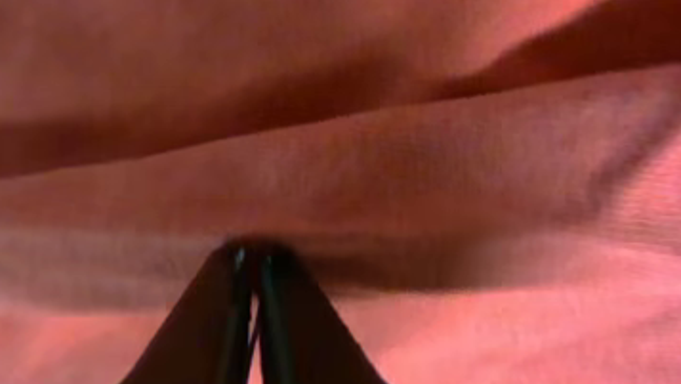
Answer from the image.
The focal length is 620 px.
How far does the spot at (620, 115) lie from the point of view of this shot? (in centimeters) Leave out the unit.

9.3

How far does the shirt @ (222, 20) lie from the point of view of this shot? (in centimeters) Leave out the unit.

9.8

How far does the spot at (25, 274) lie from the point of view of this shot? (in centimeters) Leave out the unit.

11.3

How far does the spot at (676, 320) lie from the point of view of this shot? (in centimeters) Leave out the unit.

10.5

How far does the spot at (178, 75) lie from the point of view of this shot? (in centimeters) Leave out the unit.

10.2

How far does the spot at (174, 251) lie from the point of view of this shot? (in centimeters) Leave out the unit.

10.4

